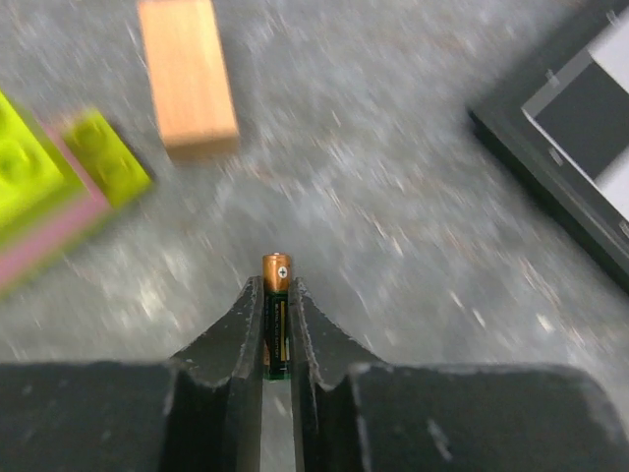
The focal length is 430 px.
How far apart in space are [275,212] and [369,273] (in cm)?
4.1

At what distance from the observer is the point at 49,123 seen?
0.493 ft

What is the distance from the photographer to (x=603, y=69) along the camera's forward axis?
16.3 centimetres

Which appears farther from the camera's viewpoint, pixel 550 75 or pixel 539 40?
pixel 539 40

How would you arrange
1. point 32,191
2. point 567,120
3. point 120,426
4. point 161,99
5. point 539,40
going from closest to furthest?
point 120,426
point 32,191
point 161,99
point 567,120
point 539,40

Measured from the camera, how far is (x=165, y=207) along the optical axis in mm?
152

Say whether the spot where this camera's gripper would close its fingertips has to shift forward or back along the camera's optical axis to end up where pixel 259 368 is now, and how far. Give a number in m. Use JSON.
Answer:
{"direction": "back", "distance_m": 0.046}

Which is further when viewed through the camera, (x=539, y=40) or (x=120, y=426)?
(x=539, y=40)

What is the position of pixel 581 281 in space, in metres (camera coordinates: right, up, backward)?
(0.103, -0.018, -0.172)

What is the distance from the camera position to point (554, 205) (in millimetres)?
159

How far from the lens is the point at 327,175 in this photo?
0.163m

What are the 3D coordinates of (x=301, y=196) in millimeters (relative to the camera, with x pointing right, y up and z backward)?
(-5, 15, -160)

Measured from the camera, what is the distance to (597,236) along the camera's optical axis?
15.3 cm

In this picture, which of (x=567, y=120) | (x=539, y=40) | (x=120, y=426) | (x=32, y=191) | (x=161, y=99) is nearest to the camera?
(x=120, y=426)

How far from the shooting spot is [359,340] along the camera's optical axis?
0.156 m

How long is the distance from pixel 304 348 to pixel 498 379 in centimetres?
5.5

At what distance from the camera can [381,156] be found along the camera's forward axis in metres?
0.167

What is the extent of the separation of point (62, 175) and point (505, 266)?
0.155 m

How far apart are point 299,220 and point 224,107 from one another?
0.160 ft

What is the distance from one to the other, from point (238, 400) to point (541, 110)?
0.150 metres

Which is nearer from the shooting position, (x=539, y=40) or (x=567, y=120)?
(x=567, y=120)

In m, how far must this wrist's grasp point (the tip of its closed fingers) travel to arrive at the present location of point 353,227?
0.037

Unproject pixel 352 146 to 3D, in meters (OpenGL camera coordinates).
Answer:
(0.014, 0.035, -0.166)

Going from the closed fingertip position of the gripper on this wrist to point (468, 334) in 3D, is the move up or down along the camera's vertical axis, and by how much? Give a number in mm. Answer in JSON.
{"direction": "down", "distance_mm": 20}

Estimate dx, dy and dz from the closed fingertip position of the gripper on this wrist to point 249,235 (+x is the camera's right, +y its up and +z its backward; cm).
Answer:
(-1.1, 1.7, -0.7)

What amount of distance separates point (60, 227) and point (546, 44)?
180mm

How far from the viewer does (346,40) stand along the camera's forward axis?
0.564 ft
